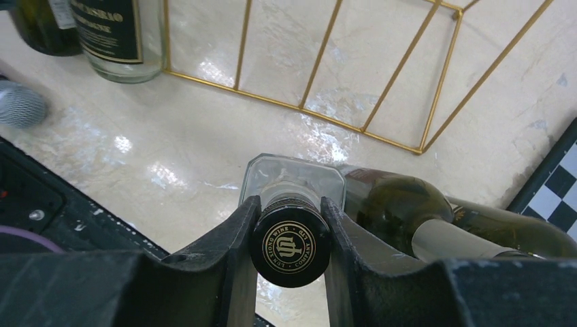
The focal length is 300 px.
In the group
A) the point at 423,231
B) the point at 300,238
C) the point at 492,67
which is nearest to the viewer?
the point at 300,238

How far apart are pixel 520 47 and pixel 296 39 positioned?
12.47 inches

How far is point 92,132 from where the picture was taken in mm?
375

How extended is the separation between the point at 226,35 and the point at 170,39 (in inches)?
2.83

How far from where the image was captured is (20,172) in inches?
14.26

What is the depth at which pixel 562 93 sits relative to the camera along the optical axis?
0.418 metres

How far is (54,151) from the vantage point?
372 millimetres

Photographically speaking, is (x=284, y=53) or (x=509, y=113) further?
(x=509, y=113)

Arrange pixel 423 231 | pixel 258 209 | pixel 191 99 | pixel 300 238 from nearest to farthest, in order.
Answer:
pixel 300 238 < pixel 258 209 < pixel 423 231 < pixel 191 99

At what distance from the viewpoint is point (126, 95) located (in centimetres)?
37.5

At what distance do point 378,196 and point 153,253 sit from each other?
12.36 inches

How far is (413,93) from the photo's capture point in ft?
1.320

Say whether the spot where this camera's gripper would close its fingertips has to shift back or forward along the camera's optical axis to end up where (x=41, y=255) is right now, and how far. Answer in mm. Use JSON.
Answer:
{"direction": "back", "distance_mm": 113}

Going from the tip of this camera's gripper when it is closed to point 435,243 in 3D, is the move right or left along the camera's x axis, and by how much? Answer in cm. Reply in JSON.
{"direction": "right", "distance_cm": 7.9}

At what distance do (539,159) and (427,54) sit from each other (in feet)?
0.736

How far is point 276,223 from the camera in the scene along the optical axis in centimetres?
10.4

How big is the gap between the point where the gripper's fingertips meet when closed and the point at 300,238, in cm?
4.6

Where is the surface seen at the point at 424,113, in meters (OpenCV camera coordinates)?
(0.180, -0.075, 0.405)

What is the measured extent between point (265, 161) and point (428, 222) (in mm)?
107

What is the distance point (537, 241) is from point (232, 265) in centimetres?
23.3

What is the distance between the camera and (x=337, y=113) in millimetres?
397

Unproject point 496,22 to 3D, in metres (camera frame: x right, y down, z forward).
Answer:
(0.281, -0.202, 0.406)

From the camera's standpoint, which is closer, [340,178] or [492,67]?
[340,178]

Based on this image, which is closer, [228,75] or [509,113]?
[228,75]

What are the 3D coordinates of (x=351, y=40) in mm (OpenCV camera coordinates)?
(77, -169, 392)

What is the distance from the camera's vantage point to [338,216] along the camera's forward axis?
0.400 feet

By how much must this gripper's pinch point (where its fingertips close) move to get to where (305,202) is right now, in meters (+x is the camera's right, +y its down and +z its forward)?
(0.006, -0.012, -0.028)
